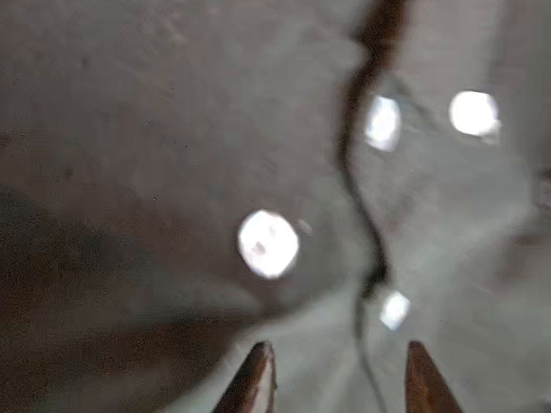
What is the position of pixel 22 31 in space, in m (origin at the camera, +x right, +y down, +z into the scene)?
(-0.052, -0.035, 0.083)

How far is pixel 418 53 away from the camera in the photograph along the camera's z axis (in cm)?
10.9

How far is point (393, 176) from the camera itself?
12.5cm

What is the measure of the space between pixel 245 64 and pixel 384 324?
0.10 metres

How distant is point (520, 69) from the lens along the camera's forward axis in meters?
0.12

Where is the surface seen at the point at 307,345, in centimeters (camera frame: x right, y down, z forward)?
(1.3, 4.6, 14.2)

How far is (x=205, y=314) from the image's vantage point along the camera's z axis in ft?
0.42

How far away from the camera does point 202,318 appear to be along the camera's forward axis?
128 millimetres

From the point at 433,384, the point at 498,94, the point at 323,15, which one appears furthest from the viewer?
the point at 498,94

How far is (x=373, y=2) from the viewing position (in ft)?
0.36

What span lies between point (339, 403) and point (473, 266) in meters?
0.07

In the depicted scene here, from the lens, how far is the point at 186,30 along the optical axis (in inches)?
3.65

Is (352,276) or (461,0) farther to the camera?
(352,276)

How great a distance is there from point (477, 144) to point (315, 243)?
7.0cm

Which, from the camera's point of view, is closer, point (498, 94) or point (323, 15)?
point (323, 15)

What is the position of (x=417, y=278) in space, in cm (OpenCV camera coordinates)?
(5.5, 2.5, 14.1)

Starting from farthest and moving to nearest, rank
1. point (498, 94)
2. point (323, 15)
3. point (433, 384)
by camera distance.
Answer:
1. point (498, 94)
2. point (323, 15)
3. point (433, 384)

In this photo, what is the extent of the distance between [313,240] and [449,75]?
0.235ft

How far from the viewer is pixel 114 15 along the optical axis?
0.09 meters

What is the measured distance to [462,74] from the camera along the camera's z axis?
0.384 feet

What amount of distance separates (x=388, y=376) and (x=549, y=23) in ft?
0.45

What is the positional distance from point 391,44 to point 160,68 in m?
0.07

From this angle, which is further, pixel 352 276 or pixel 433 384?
pixel 352 276
